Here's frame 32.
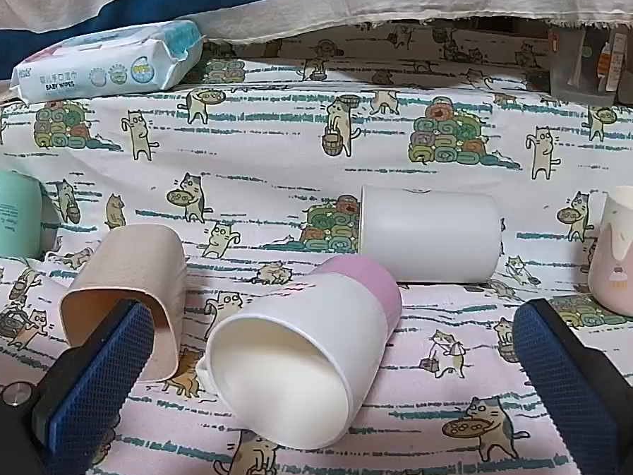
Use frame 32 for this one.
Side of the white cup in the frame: right.
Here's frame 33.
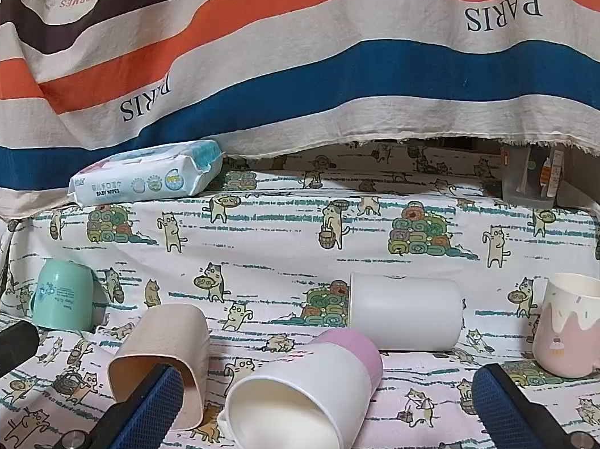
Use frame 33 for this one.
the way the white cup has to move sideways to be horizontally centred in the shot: left.
